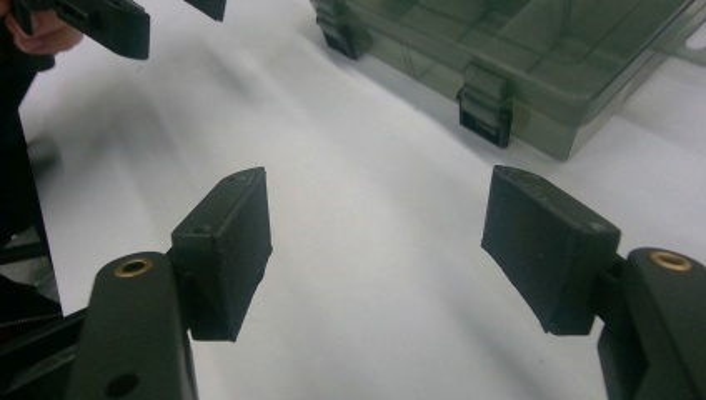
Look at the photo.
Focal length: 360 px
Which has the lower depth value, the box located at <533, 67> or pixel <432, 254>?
box located at <533, 67>
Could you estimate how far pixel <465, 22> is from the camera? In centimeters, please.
16.1
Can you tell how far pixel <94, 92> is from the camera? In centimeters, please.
34.9
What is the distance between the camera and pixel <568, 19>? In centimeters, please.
17.9
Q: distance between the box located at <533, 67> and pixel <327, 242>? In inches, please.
4.7
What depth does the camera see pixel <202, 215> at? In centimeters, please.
7.7
